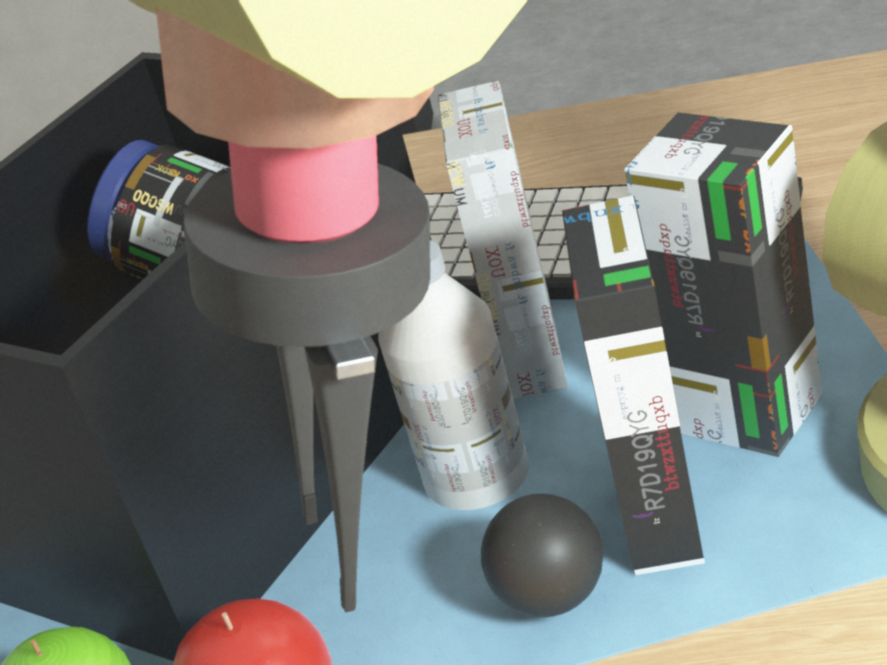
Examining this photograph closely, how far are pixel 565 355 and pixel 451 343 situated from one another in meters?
0.185

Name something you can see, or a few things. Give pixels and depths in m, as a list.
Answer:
- bottle (456, 396): 0.907 m
- ball (541, 555): 0.830 m

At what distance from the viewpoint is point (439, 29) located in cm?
43.9

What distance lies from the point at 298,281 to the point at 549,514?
381 mm

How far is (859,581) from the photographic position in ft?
2.760

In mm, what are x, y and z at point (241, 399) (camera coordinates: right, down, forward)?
(-114, 38, 894)

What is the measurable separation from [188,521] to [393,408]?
19.7 centimetres

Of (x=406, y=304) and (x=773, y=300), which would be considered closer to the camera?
(x=406, y=304)

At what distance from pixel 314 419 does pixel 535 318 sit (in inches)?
6.11

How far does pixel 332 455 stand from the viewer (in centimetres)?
53.4

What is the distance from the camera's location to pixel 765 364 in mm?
892

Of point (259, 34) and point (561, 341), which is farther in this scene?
point (561, 341)

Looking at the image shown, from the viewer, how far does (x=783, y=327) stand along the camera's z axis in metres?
0.902

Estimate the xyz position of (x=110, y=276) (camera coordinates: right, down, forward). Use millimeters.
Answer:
(-223, -37, 1064)

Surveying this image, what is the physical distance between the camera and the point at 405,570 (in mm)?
927

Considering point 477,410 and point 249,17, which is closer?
point 249,17

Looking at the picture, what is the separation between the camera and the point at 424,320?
89.0cm

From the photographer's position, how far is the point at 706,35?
320.2cm
